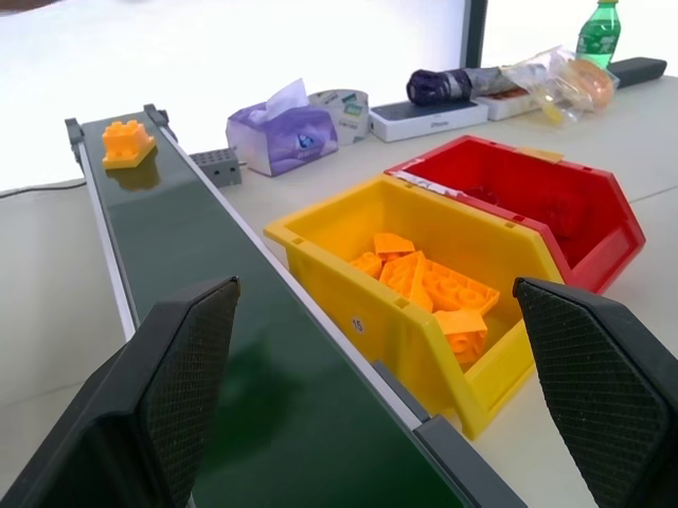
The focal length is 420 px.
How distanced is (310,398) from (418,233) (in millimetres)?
198

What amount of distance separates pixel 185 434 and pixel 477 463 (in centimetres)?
11.4

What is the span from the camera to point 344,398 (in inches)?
6.79

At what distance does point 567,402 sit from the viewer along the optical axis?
0.082 m

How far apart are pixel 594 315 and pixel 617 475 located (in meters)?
0.026

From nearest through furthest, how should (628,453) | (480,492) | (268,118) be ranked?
(628,453) < (480,492) < (268,118)

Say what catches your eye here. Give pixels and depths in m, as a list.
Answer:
- block (127, 143): 0.426 m

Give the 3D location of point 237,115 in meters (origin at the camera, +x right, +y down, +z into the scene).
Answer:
(-0.134, -0.185, 0.550)

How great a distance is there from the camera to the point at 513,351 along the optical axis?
0.754ft

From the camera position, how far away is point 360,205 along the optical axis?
1.115 ft

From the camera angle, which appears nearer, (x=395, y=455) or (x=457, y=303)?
(x=395, y=455)

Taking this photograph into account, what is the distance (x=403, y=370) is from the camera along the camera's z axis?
236 mm

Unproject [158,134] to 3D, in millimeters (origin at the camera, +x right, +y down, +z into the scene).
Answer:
(-219, -147, 504)

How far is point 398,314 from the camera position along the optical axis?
21.2 cm

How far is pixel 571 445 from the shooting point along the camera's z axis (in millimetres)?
81

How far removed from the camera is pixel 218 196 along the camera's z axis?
348mm

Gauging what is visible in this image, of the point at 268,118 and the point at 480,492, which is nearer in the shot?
the point at 480,492

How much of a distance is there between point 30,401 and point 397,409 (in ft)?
0.849
